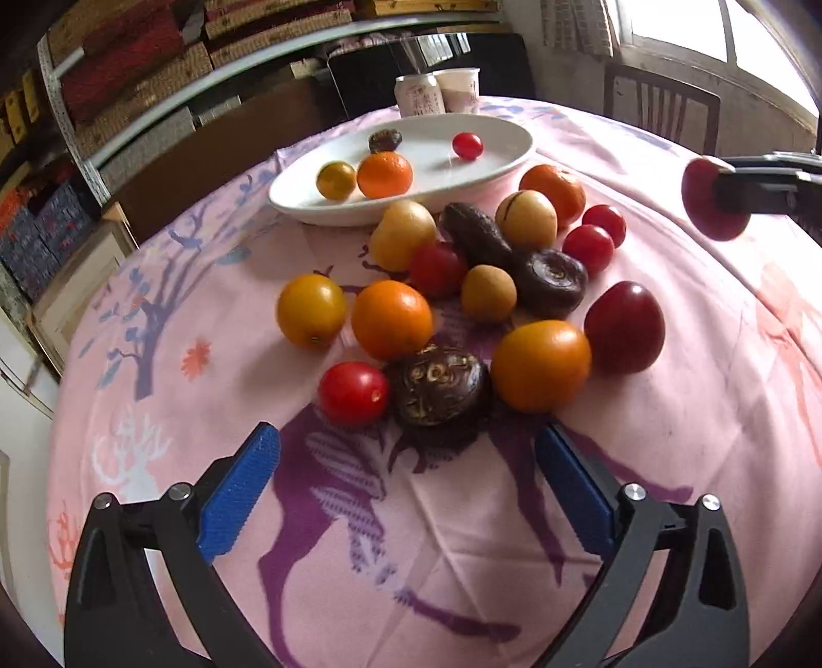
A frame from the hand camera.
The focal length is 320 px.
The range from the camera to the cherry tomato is 11.6 centimeters.
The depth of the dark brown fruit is 11.5 centimeters.
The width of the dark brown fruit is 3.8 centimeters.
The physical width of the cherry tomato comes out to 2.8 centimeters.
